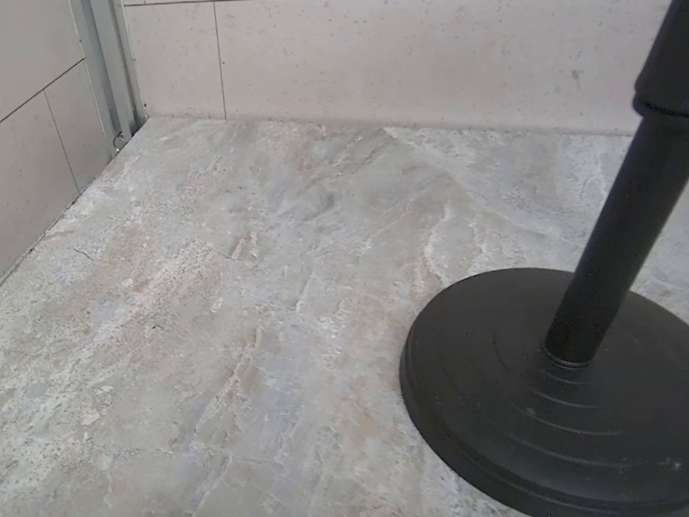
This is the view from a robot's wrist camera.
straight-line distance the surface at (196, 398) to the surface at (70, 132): 26.8 cm
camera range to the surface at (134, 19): 43.0 cm
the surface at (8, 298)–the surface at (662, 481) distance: 30.8 cm
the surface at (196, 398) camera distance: 22.3 cm
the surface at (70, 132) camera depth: 38.5 cm
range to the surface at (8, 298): 27.0 cm
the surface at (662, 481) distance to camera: 19.5 cm
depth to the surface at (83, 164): 40.2 cm
